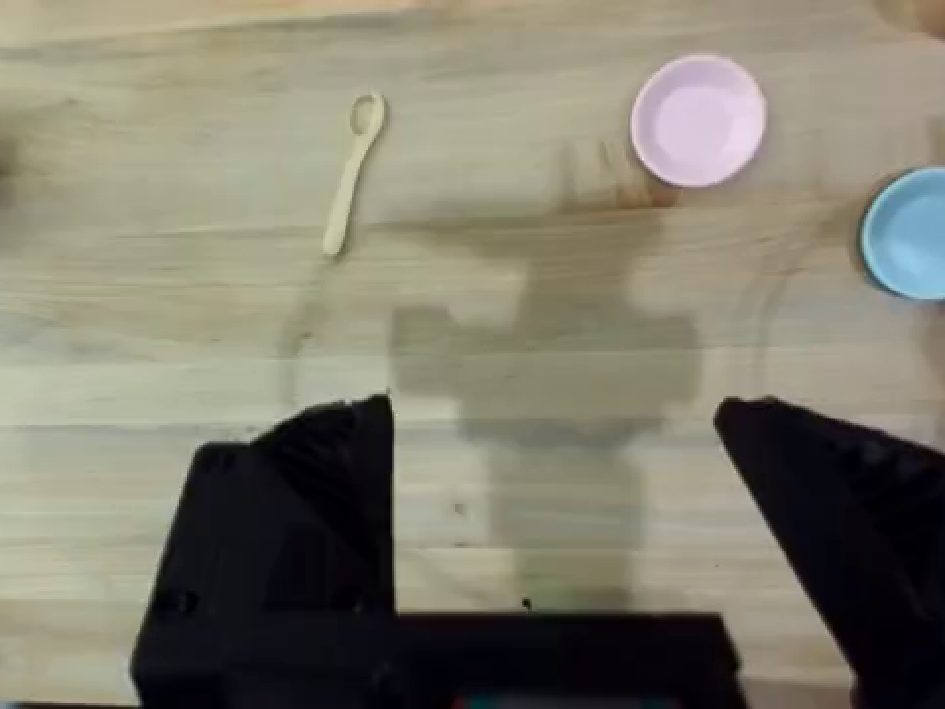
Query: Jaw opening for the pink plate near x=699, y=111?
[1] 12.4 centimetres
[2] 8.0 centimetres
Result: 2
